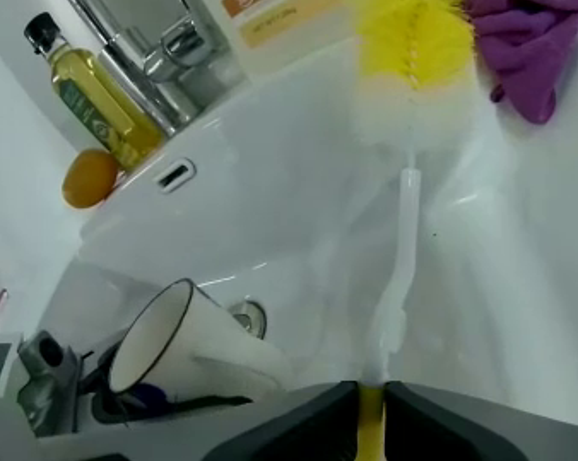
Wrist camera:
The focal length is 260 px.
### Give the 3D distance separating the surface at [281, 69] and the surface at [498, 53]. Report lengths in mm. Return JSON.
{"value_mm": 136}

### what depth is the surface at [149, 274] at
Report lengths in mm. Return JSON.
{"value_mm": 327}

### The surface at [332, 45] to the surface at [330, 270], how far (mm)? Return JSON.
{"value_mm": 167}

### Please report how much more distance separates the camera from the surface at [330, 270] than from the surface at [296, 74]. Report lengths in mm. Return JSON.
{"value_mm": 53}

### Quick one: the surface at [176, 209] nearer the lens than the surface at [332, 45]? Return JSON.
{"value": false}

